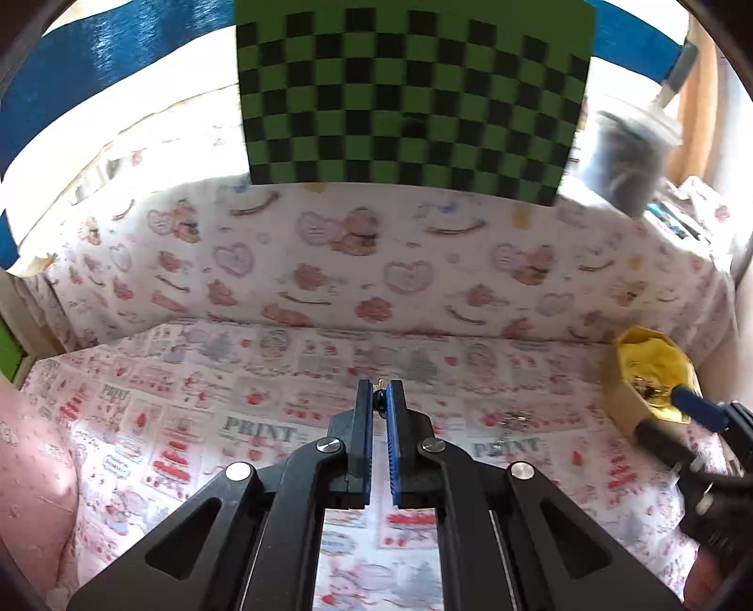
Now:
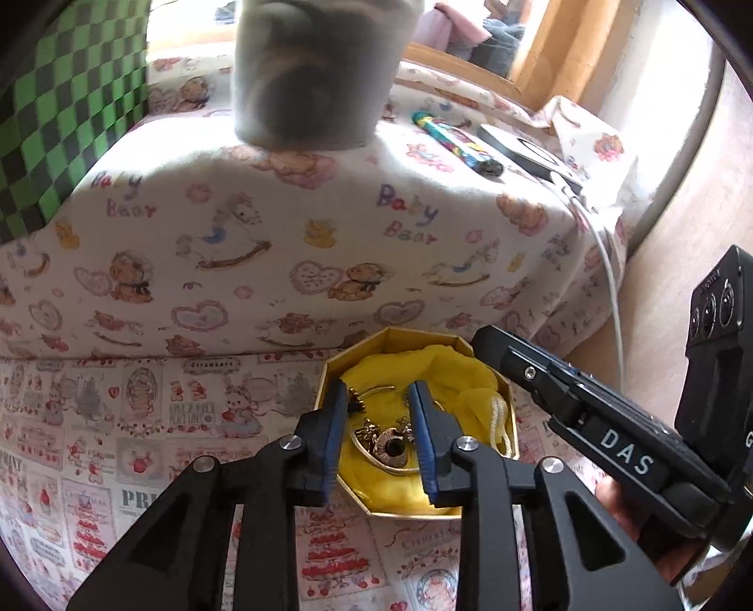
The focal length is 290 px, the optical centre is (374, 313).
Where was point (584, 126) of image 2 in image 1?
[708, 198]
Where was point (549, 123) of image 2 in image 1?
[688, 196]
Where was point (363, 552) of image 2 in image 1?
[633, 469]
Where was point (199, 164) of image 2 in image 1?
[606, 210]
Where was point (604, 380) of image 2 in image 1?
[723, 381]
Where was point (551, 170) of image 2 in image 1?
[699, 233]
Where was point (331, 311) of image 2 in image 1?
[611, 312]
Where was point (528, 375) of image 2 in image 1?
moved
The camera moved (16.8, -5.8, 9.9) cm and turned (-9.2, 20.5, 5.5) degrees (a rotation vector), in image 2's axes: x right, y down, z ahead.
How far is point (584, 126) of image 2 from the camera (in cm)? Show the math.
Match in image 1: (708, 198)
Lens distortion: too large to triangulate
Depth: about 17.2 cm
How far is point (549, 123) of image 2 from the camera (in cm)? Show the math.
Match in image 1: (688, 196)
Lens distortion: too large to triangulate
Depth: about 20.4 cm
